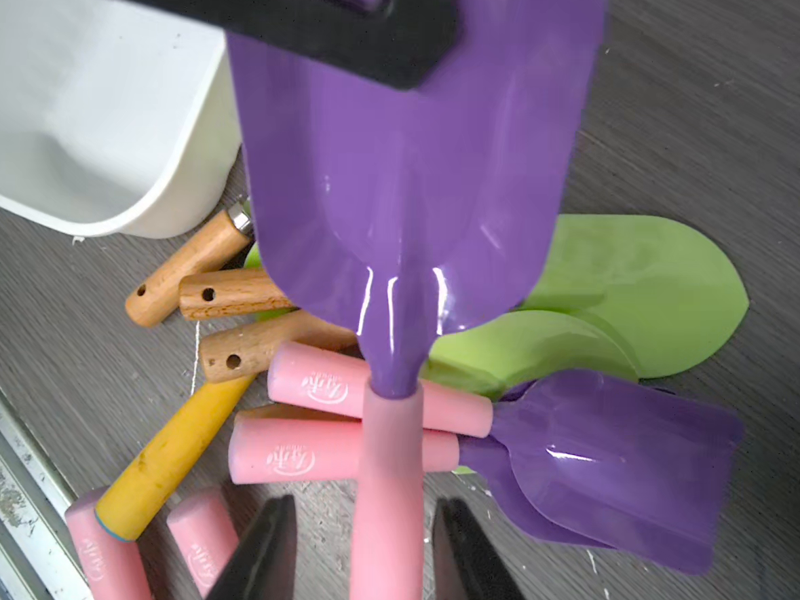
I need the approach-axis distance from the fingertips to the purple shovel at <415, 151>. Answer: 3.6 cm more.
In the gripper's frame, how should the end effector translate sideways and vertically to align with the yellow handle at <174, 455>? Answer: It's 9.5 cm to the left and 8.7 cm down in the gripper's frame.
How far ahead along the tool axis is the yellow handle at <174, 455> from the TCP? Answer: About 9.2 cm along the axis.
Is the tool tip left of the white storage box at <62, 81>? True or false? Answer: False.
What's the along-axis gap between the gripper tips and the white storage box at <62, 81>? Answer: Close to 25.7 cm.
